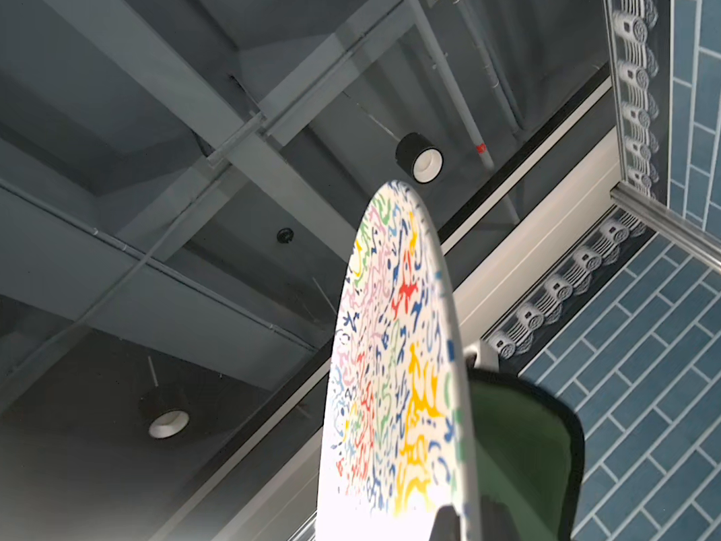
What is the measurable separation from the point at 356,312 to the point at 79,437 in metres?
2.451

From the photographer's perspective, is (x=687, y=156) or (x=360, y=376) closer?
(x=360, y=376)

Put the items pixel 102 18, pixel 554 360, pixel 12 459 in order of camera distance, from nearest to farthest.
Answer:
pixel 554 360 → pixel 102 18 → pixel 12 459

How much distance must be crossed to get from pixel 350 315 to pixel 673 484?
65.4 centimetres

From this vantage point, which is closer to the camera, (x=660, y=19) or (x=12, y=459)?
(x=660, y=19)

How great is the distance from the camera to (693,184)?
628mm

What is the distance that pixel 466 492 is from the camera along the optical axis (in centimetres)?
8.3

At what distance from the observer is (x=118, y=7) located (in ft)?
4.414

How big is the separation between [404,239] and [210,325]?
6.898 feet

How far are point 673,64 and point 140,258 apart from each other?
5.840 feet

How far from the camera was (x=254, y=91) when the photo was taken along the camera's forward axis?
1.753 metres

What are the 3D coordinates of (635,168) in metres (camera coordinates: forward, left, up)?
(0.732, -0.497, 0.172)

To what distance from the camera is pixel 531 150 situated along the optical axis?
1851 millimetres

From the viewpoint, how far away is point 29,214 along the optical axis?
156.9 cm

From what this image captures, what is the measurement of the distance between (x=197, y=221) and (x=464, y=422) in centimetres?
189.9

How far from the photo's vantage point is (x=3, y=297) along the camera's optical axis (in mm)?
1837

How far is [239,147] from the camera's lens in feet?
5.752

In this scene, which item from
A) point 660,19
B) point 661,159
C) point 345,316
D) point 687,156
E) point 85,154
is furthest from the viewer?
point 85,154

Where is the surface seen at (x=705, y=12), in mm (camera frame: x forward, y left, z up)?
(427, -378, 267)

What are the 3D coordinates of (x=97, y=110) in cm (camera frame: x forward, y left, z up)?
(174.6, 85.0, 50.3)

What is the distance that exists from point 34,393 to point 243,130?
4.244ft

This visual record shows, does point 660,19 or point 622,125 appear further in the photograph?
point 622,125

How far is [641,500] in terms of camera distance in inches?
24.11
